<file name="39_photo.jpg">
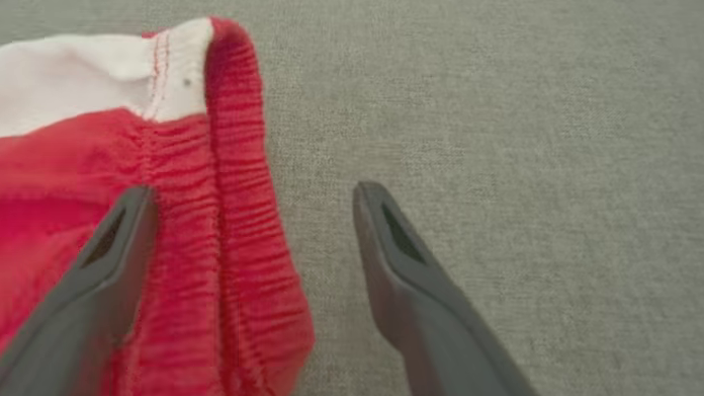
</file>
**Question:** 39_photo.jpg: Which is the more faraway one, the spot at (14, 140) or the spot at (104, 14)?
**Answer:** spot at (104, 14)

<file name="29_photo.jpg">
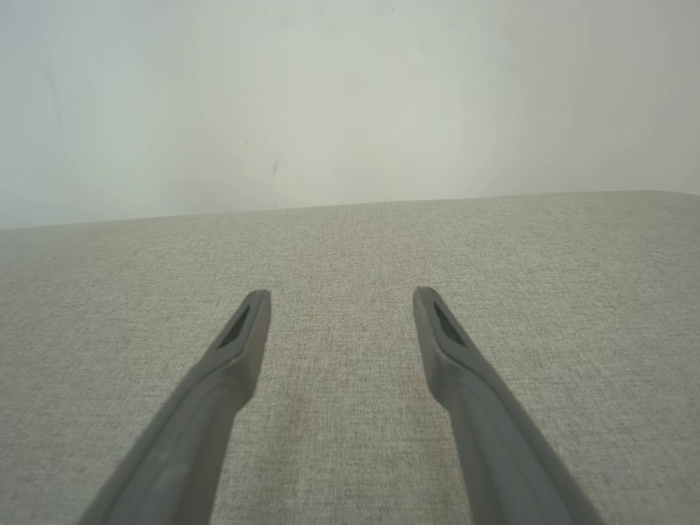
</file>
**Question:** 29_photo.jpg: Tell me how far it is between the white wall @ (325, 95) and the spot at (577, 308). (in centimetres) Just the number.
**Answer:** 39.2

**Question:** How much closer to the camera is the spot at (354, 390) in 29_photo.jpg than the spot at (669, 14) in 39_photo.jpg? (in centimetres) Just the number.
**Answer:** 10.9

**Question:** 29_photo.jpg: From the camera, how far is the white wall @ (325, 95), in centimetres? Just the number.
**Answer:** 45.9

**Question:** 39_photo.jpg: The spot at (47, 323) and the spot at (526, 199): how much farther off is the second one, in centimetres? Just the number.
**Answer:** 10.0

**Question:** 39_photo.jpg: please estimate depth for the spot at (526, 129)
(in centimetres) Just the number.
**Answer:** 18.9

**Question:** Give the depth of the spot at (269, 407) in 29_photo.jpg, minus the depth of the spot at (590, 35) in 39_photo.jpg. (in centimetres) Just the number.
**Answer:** -9.4

